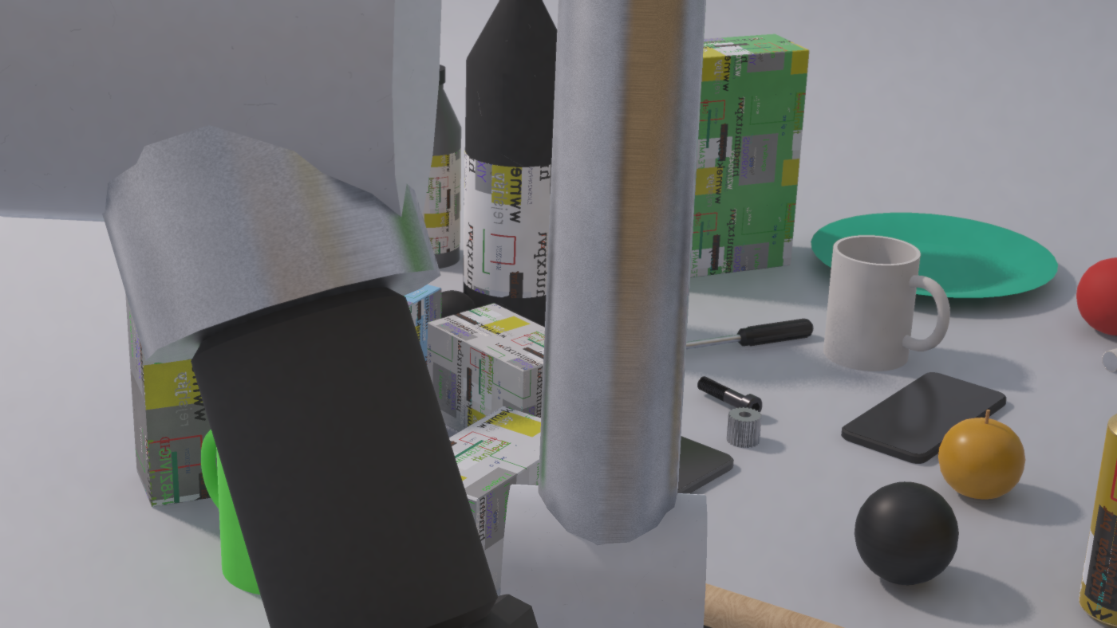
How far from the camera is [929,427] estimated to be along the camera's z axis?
137.4 centimetres

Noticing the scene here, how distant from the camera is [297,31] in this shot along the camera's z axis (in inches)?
14.73

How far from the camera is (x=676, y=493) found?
0.89 metres

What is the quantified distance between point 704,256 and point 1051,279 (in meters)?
0.33

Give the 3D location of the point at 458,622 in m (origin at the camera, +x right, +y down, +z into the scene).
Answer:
(-0.022, 0.067, 0.392)

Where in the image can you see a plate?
(953, 252)

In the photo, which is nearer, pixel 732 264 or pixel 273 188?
pixel 273 188

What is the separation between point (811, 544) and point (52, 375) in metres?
0.62

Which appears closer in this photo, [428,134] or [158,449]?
[428,134]

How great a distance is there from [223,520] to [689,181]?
439 millimetres

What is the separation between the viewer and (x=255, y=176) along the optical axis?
0.38 metres

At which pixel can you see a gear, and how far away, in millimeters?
(744, 427), 1345 millimeters

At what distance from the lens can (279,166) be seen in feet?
1.26

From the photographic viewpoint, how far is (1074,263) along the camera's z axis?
174.5cm

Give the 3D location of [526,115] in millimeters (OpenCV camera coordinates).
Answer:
(-25, -160, 1447)

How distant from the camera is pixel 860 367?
149.0 centimetres

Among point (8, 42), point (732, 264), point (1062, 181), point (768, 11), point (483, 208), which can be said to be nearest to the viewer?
point (8, 42)

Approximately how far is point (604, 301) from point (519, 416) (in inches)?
14.83

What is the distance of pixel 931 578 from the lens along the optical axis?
1.15m
